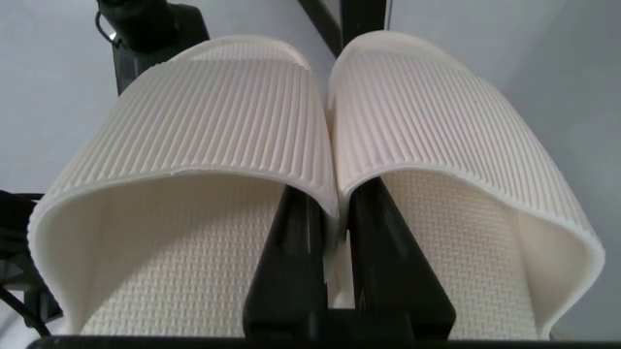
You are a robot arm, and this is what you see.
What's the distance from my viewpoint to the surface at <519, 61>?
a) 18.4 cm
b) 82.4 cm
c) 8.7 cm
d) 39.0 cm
d
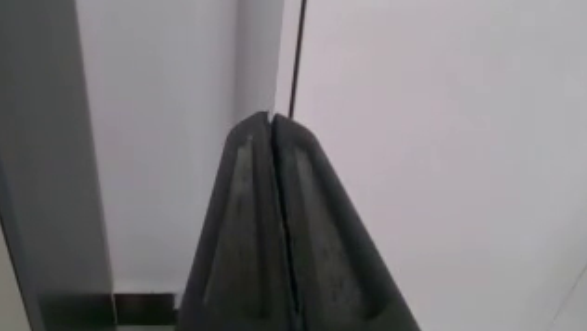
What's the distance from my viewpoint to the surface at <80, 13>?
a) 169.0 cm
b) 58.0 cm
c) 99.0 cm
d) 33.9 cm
b
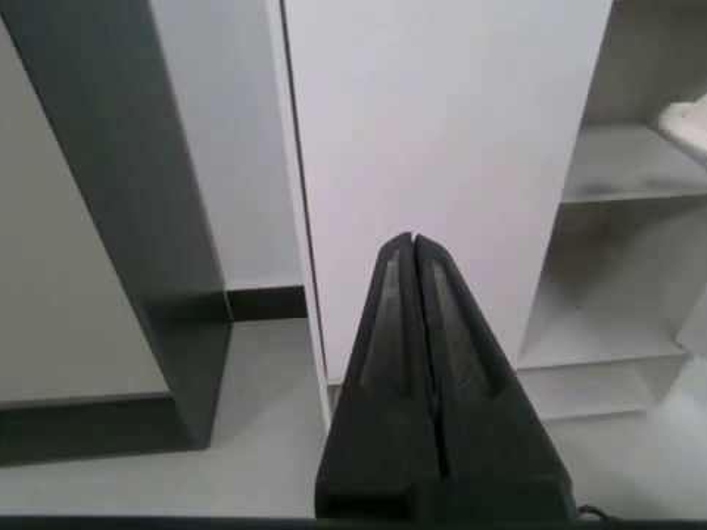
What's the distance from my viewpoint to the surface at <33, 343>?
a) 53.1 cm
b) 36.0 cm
a
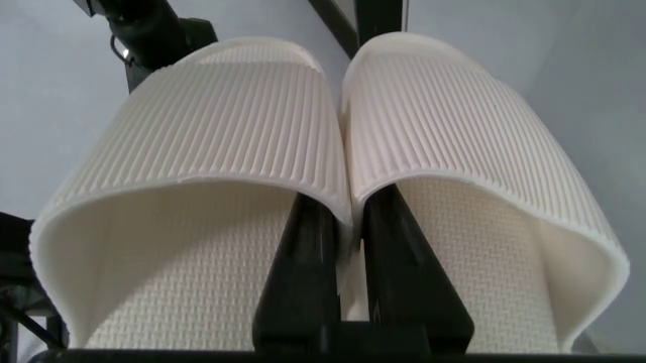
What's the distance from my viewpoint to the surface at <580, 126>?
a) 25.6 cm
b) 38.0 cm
b
